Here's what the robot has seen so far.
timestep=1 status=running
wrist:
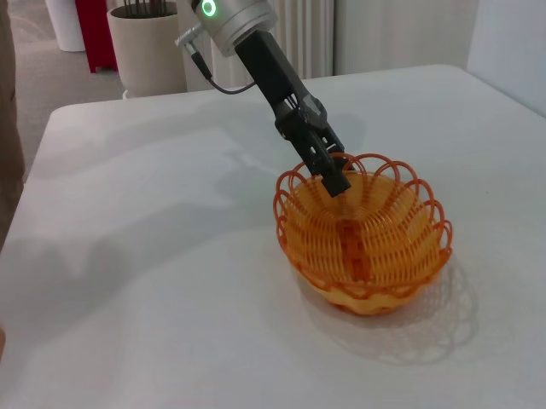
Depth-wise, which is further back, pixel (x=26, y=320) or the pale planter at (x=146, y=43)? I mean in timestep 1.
The pale planter at (x=146, y=43)
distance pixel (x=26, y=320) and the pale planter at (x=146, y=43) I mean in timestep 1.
About 152.5 centimetres
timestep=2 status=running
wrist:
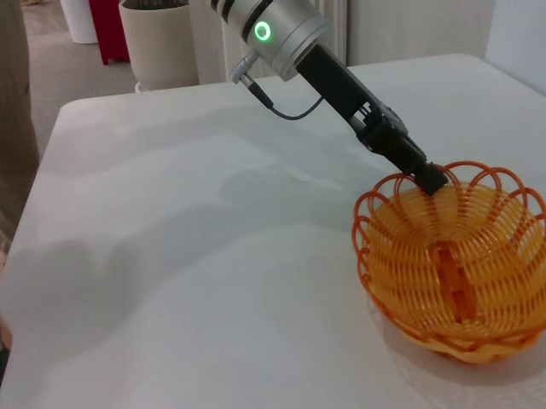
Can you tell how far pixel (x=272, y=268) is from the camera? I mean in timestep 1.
About 39.7 centimetres
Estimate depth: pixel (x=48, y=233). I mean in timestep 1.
About 44.9 centimetres
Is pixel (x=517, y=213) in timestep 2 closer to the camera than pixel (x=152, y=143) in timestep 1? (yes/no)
Yes
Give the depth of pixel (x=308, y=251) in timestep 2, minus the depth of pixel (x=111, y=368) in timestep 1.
8.0 centimetres
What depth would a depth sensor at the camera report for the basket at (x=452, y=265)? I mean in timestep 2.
About 35.6 centimetres
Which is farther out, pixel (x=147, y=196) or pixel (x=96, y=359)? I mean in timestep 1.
Pixel (x=147, y=196)
